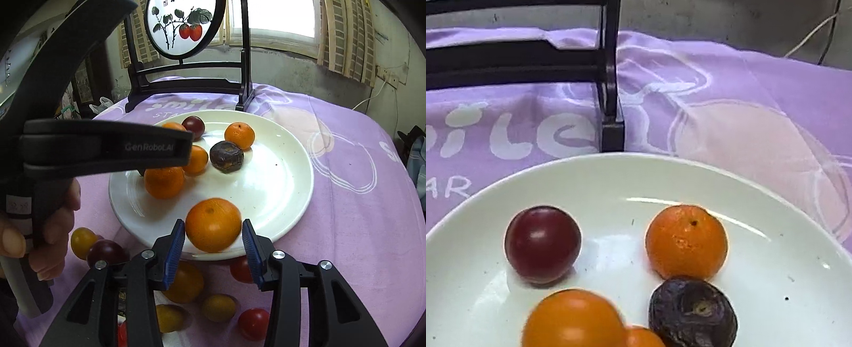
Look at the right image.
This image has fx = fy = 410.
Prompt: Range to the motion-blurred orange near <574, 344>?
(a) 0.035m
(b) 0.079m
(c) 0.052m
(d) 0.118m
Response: (d) 0.118m

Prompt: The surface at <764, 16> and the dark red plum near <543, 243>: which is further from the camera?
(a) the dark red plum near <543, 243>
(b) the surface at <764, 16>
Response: (b) the surface at <764, 16>

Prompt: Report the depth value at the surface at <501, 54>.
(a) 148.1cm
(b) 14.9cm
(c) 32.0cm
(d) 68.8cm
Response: (c) 32.0cm

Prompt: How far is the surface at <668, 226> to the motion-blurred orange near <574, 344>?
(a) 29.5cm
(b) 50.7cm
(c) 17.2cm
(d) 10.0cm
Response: (d) 10.0cm

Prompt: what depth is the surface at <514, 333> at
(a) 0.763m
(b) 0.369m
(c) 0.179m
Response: (c) 0.179m

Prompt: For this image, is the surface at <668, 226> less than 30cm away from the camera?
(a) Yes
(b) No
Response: (a) Yes

